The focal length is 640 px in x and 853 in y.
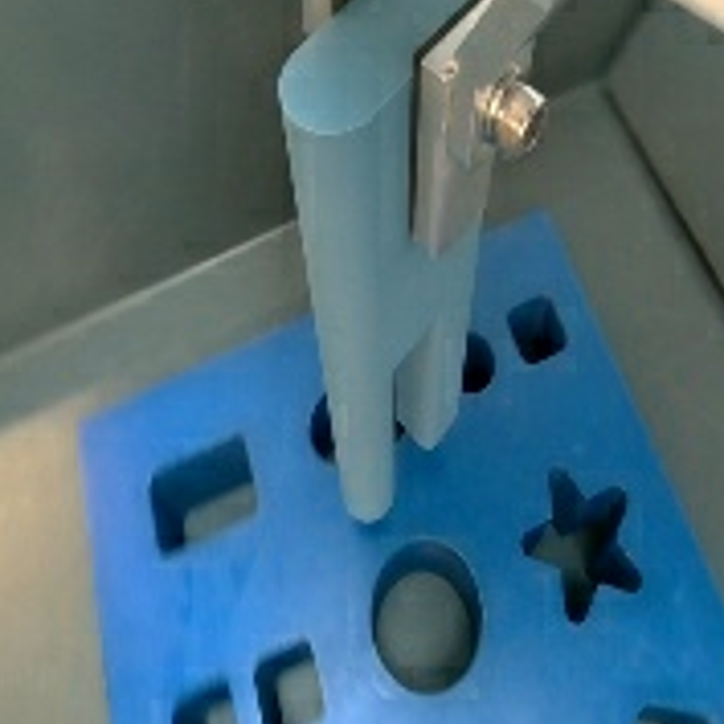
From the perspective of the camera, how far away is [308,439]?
27.6 centimetres

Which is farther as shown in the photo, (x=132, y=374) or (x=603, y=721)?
(x=132, y=374)

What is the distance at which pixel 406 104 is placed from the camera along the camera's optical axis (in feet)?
0.389

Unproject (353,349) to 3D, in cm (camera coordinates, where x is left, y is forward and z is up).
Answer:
(0.2, 16.4, 0.3)

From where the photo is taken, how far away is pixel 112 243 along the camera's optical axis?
33.9cm

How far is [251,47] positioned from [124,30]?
5.8 cm

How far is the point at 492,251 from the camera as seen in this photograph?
0.298 meters

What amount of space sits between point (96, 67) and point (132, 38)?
0.020m

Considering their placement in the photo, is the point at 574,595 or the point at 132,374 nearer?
the point at 574,595

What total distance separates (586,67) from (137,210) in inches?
10.70

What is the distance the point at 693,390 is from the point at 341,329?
0.781ft

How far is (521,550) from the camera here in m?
0.255

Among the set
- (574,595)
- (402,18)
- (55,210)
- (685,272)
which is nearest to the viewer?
(402,18)

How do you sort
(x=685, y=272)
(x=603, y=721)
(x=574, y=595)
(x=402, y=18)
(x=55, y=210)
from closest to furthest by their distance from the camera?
1. (x=402, y=18)
2. (x=603, y=721)
3. (x=574, y=595)
4. (x=55, y=210)
5. (x=685, y=272)

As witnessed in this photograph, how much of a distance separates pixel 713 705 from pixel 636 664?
0.091 ft

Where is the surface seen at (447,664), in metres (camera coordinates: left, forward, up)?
(-0.037, 0.284, -0.098)

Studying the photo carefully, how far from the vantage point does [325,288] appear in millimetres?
147

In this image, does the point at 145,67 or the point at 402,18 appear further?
the point at 145,67

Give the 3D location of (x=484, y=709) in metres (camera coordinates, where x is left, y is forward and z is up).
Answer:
(-0.045, 0.237, -0.095)

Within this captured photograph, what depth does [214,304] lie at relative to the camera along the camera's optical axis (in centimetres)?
35.4

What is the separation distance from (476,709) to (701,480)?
149 millimetres

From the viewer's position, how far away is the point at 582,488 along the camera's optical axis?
26.0cm

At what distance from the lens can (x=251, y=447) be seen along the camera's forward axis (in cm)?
27.6
